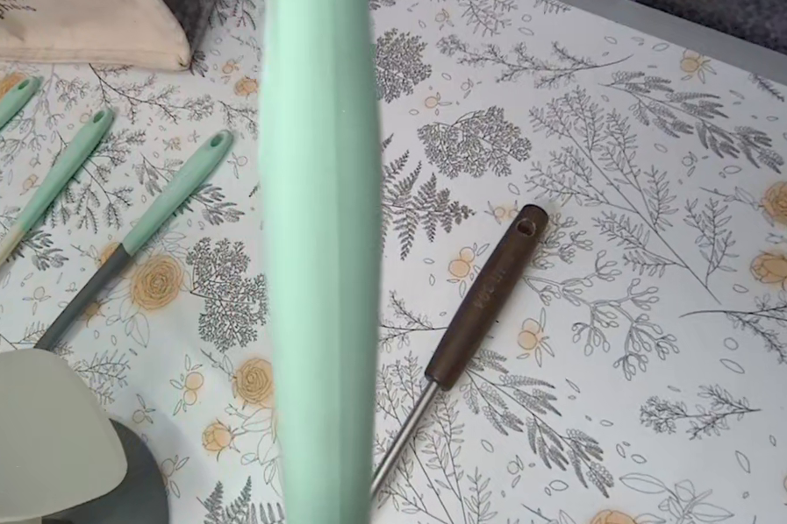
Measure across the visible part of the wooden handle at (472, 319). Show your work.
Real span ~ 11.7 cm
Endpoints: (435, 381), (540, 207)
Span in pixels = sqrt((540 - 435)**2 + (381 - 207)**2) = 203 px
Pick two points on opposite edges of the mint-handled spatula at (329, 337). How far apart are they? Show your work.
Real span ~ 1.2 cm
Endpoints: (272, 337), (376, 337)
Span in pixels = 376 - 272 = 104 px
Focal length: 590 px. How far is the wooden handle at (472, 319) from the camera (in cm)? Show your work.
Depth = focal length * real span / span in pixels = 590 * 11.7 / 203 = 34.0 cm
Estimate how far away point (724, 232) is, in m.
0.339
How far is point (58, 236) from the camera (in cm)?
46.3
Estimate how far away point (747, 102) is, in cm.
36.4
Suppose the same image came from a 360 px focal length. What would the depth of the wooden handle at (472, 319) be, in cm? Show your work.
Depth = focal length * real span / span in pixels = 360 * 11.7 / 203 = 20.7 cm
